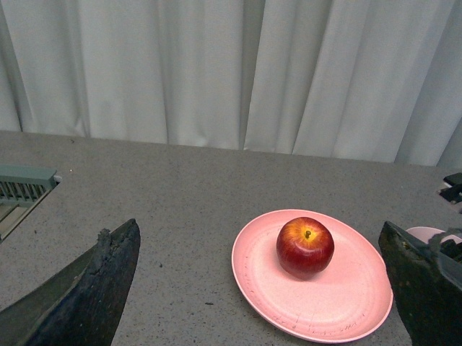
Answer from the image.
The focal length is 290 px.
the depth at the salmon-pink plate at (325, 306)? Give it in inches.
The salmon-pink plate at (325, 306) sits about 14.9 inches away.
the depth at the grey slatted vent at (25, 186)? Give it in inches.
The grey slatted vent at (25, 186) sits about 23.8 inches away.
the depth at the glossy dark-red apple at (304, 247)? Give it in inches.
The glossy dark-red apple at (304, 247) sits about 15.0 inches away.
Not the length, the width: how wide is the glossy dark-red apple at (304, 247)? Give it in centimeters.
My estimate is 7.8 centimeters.
